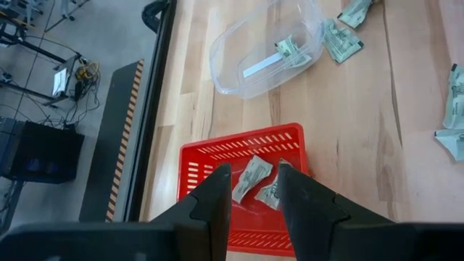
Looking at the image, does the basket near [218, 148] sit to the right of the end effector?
Nope.

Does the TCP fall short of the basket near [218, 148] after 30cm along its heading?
Nope.

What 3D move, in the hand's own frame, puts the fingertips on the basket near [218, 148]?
Left by 2.9cm; down by 5.6cm; forward by 15.8cm.

